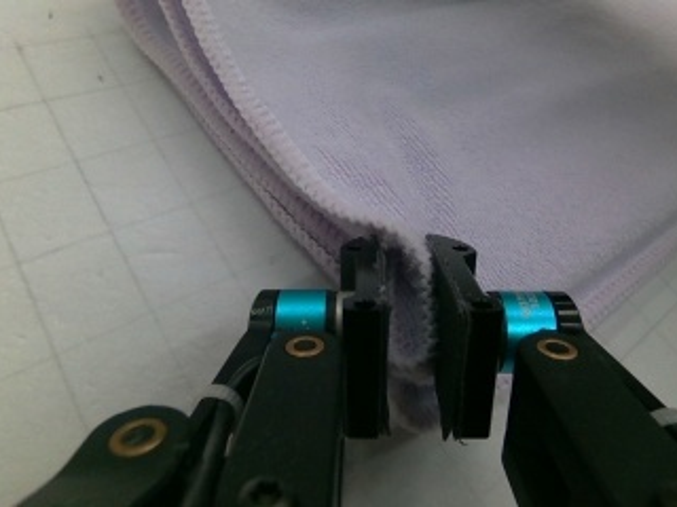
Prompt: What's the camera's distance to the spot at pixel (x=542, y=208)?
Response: About 16.0 centimetres.

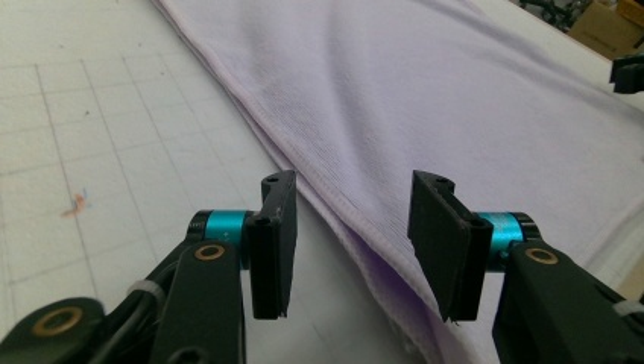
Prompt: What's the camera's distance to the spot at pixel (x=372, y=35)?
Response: About 28.7 centimetres.

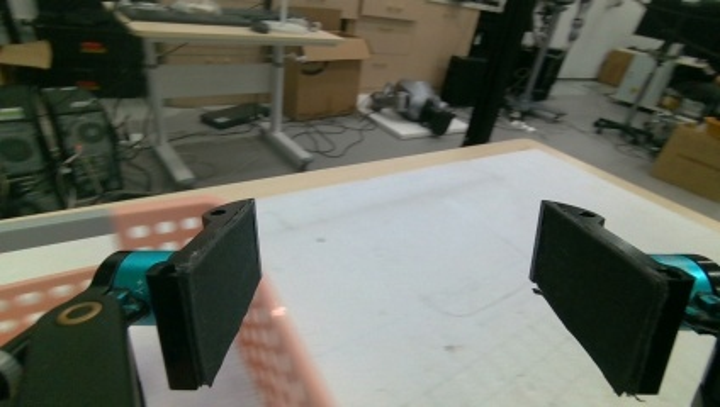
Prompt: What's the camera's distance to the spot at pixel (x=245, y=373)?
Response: About 23.1 centimetres.

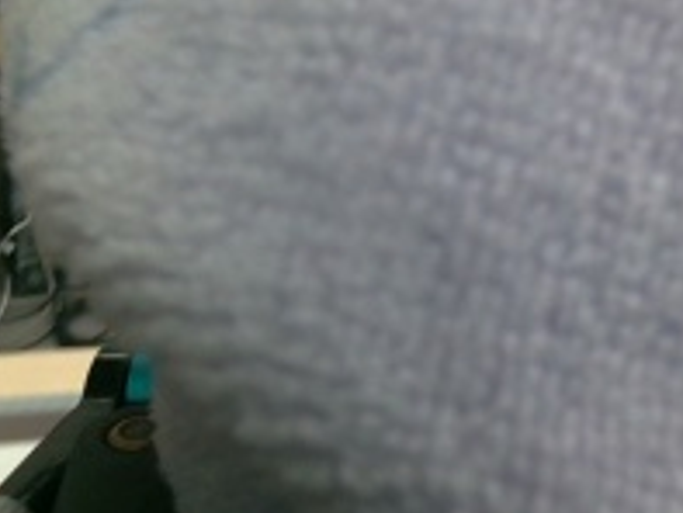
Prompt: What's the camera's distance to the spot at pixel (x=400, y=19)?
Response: About 4.8 centimetres.

